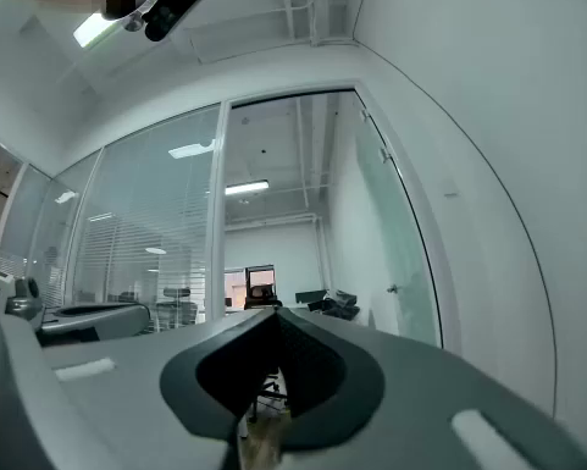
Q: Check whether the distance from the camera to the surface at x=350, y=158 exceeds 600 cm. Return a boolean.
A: False
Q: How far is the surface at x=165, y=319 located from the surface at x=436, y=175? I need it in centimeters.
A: 155.7 cm
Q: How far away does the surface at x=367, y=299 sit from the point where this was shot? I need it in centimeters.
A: 242.3 cm
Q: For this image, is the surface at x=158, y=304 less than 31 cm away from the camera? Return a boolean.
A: False
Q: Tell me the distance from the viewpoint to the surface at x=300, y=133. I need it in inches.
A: 113.4 in
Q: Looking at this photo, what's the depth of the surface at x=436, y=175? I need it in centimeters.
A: 83.0 cm
